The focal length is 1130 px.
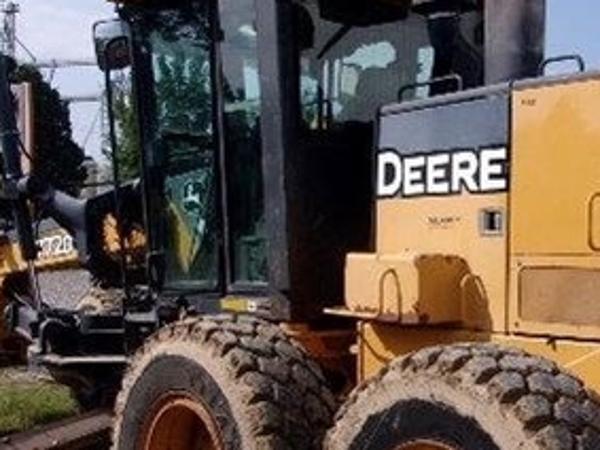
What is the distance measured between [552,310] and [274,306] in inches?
66.1

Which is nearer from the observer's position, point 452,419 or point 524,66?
point 452,419

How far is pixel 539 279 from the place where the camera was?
4.47m

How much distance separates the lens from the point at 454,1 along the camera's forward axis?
501 cm

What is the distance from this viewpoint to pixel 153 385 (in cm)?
550

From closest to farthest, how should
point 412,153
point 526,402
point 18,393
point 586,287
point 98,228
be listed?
point 526,402, point 586,287, point 412,153, point 98,228, point 18,393

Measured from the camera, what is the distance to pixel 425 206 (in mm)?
5029

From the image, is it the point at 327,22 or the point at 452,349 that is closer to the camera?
the point at 452,349

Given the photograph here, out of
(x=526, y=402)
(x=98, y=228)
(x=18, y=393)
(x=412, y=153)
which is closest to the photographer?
(x=526, y=402)

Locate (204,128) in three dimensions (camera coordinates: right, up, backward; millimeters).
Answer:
(-507, 519, -6229)

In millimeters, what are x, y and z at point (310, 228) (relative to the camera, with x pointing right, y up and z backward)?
(55, -16, -5625)

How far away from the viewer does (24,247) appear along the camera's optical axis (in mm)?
8162

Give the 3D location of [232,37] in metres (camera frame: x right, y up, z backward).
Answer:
(-0.34, 0.97, -5.97)

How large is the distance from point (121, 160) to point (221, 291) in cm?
132

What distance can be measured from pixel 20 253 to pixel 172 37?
3191 millimetres

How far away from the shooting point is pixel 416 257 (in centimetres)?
477

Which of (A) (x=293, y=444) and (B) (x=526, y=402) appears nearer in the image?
(B) (x=526, y=402)

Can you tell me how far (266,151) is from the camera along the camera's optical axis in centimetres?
564

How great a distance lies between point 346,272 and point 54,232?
4628mm

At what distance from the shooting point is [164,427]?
5531 millimetres

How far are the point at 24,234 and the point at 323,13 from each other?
10.8 feet

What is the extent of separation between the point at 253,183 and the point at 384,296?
1.32 meters

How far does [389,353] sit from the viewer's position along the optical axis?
16.8ft
